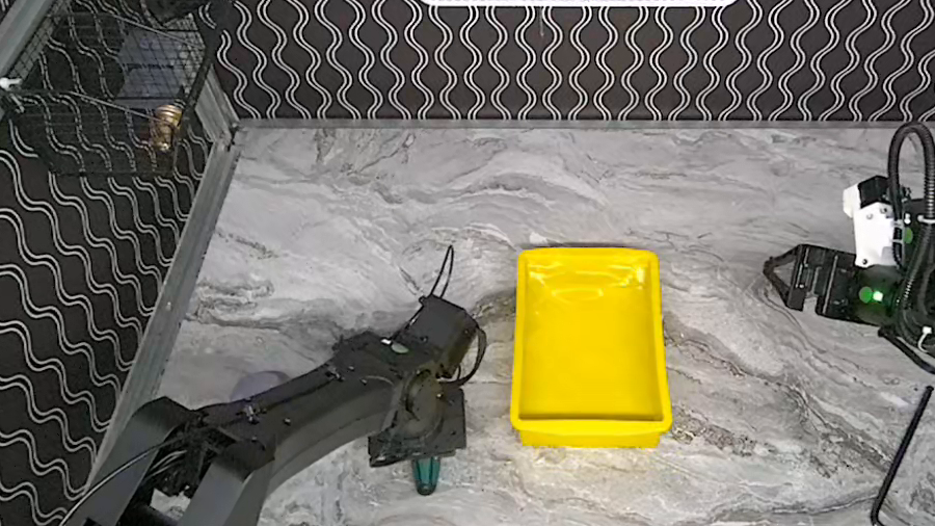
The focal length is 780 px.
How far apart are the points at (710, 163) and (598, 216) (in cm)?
20.1
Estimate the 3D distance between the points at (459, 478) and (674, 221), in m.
0.469
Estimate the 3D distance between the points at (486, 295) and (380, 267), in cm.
15.5
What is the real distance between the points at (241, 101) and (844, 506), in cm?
103.6
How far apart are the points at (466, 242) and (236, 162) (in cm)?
39.4
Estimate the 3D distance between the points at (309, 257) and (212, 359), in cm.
18.1
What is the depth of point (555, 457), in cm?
90.1
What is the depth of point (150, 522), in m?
0.466
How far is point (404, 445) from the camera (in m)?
0.771
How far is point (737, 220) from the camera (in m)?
1.115
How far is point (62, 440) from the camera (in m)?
0.878
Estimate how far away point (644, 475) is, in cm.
88.7
